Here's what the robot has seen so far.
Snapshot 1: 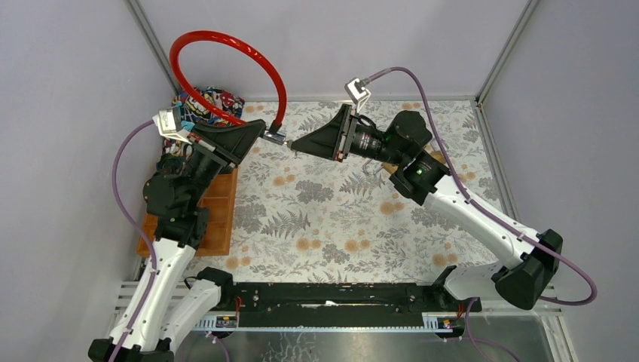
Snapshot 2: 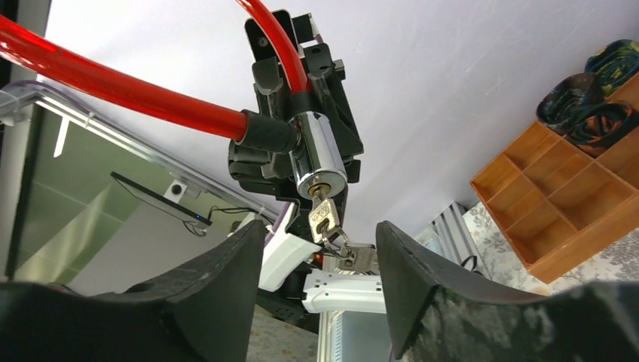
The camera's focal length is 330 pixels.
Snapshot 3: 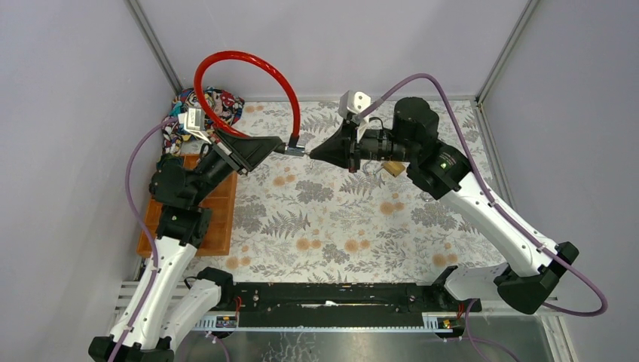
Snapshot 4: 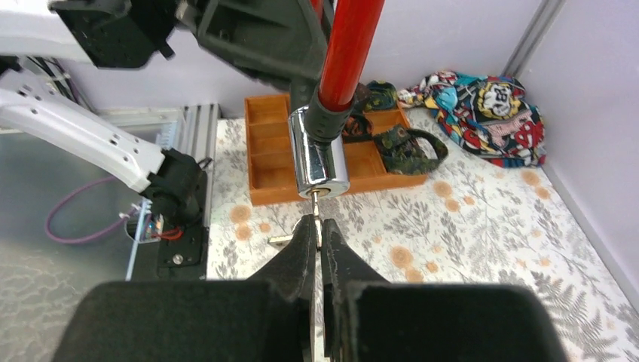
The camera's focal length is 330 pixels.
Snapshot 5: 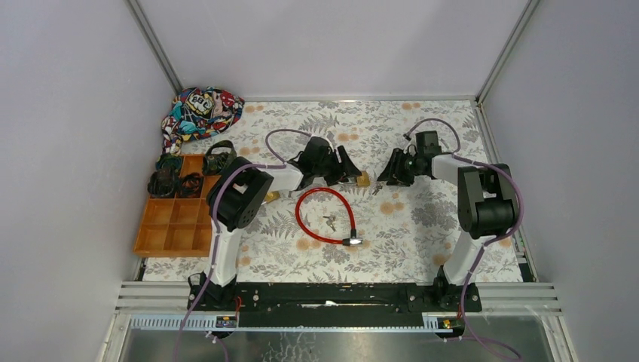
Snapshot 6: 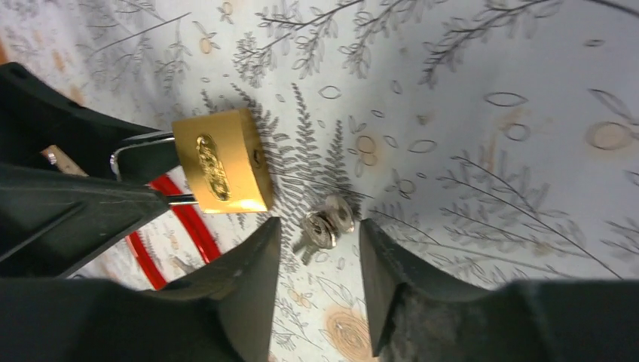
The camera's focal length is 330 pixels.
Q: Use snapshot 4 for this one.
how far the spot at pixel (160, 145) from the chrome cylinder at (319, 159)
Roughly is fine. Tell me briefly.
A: Somewhere around 66 cm.
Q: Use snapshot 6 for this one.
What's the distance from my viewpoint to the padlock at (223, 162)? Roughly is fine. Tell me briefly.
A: Depth: 17 cm.
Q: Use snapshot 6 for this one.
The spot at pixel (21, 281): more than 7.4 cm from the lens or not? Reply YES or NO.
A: NO.
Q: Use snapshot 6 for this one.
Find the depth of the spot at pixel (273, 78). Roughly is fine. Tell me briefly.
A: It's 15 cm away.
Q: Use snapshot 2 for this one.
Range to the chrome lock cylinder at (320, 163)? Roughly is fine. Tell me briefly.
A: The camera is 15 cm from the chrome lock cylinder at (320, 163).
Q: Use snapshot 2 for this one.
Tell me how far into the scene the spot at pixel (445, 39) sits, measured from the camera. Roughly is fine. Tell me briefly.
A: 58 cm or so.
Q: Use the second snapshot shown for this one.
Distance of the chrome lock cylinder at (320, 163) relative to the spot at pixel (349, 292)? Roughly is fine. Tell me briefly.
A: I'd say 41 cm.
